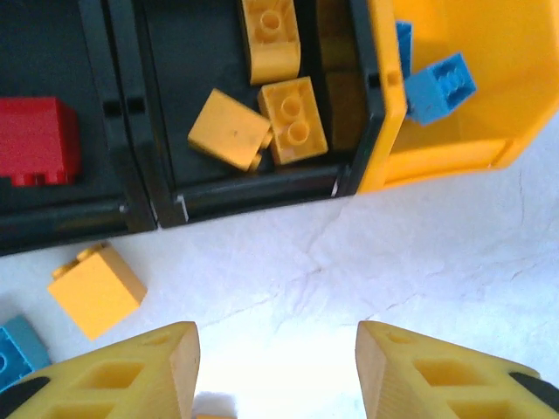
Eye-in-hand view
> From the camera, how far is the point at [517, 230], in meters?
0.284
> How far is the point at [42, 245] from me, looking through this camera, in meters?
0.177
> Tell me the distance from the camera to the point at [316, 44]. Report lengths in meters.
0.206
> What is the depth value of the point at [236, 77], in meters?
0.226
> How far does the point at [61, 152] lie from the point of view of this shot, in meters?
0.177
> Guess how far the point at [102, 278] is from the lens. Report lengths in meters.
0.186
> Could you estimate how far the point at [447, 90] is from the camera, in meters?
0.218
